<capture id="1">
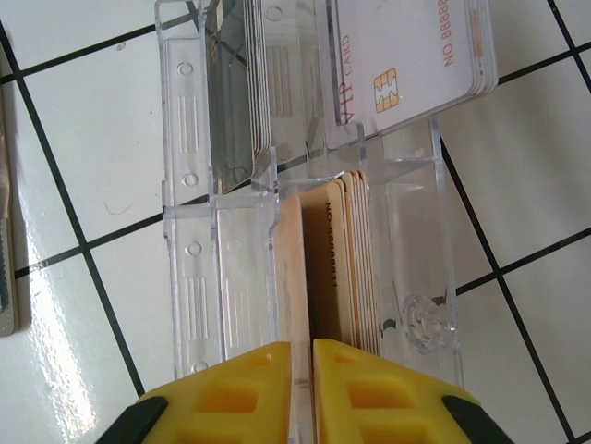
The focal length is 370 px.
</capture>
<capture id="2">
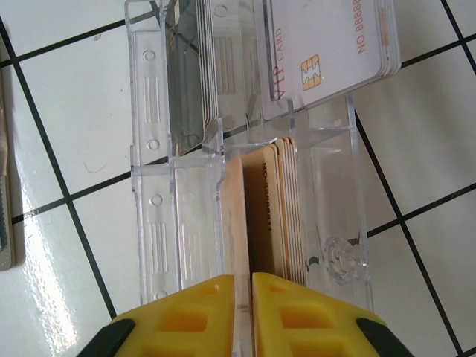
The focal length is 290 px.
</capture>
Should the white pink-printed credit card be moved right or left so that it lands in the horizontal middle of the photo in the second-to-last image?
Left.

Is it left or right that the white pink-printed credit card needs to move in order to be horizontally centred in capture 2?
Left.

